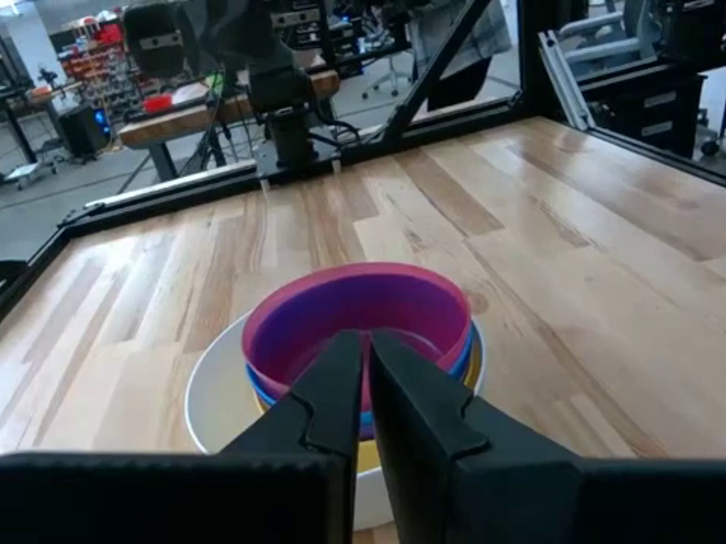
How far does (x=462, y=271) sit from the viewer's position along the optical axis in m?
0.432

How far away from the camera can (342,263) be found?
495mm

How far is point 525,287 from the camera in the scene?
0.388 meters

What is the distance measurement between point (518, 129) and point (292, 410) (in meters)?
0.747

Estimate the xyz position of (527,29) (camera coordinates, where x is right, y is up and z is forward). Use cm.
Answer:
(23.4, 35.0, 72.7)

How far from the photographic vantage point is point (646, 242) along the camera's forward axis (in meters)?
0.406

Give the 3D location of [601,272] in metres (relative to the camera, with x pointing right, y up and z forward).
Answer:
(0.178, -0.001, 0.385)

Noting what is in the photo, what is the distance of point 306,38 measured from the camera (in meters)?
0.464

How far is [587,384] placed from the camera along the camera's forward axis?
0.291 meters

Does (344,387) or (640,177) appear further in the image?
(640,177)

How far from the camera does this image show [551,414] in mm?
276

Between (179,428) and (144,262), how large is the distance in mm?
363

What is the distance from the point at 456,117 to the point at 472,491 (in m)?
0.806

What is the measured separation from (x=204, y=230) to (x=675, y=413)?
583 millimetres

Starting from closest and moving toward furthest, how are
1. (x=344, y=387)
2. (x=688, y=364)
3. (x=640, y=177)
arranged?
(x=344, y=387), (x=688, y=364), (x=640, y=177)

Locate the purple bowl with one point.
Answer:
[354, 309]

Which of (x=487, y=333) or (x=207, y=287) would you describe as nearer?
(x=487, y=333)

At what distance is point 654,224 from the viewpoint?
42.8 centimetres
